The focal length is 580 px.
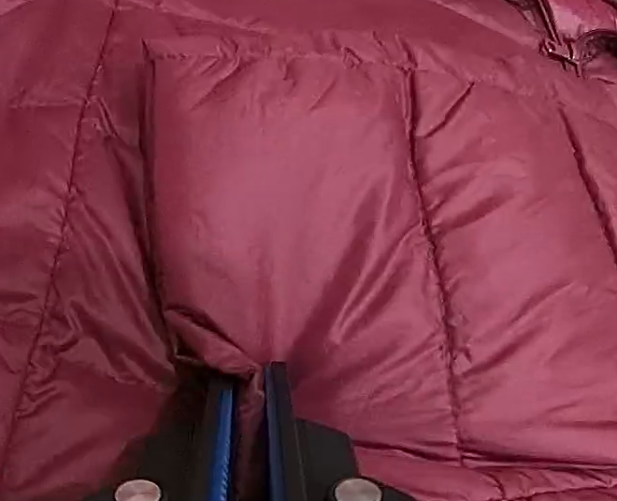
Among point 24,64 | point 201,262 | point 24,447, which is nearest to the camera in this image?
point 24,447

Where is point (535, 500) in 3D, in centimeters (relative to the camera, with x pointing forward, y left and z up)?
(11.4, -5.2, -5.6)

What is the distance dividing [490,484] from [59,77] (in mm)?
147

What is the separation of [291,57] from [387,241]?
65 millimetres

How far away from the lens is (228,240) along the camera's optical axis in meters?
0.119

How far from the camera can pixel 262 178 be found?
5.03 inches

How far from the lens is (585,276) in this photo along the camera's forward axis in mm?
143

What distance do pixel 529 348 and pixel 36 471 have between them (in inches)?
4.31

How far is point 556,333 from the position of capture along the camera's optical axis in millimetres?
131

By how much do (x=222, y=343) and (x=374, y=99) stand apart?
0.084 metres

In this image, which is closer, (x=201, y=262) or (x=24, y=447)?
(x=24, y=447)

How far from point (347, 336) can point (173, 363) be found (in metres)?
0.036

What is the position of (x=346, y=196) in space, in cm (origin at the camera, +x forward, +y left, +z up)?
(13.3, -0.9, 1.2)

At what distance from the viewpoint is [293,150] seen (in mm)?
135

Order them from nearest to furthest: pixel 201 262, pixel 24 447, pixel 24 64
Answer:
1. pixel 24 447
2. pixel 201 262
3. pixel 24 64

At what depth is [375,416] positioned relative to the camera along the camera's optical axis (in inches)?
4.47

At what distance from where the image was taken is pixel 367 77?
6.46 inches

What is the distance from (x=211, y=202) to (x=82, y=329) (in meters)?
0.039

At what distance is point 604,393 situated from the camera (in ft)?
0.419

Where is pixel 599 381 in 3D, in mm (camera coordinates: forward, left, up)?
(129, -74, -33)

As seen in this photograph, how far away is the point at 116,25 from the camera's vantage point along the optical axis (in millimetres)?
157

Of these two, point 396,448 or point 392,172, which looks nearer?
point 396,448
